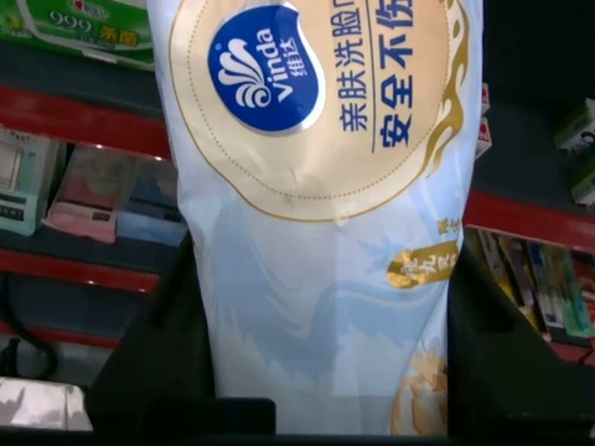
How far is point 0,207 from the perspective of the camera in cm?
64.5

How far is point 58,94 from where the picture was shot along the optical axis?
1.097 feet

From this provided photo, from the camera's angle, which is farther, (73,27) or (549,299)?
(549,299)

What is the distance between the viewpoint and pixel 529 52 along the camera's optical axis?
423 millimetres

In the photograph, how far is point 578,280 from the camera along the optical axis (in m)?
0.879

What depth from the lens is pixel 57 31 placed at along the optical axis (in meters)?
0.321

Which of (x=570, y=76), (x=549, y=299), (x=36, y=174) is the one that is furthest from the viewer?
(x=549, y=299)

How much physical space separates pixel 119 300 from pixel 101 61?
810 mm

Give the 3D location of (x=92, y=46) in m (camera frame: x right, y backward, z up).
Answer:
(-0.171, -0.334, 0.147)

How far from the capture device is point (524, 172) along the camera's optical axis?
43.3 centimetres

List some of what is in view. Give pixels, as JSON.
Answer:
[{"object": "tall white pouch", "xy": [320, 186]}]

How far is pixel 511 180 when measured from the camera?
424 millimetres

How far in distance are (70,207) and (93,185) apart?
0.181 ft

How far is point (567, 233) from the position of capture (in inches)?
17.24

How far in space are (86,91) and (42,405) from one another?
0.768 meters

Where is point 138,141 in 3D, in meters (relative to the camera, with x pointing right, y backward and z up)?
(-0.141, -0.356, 0.072)

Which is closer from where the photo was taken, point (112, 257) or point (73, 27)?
point (73, 27)

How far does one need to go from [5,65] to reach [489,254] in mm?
820
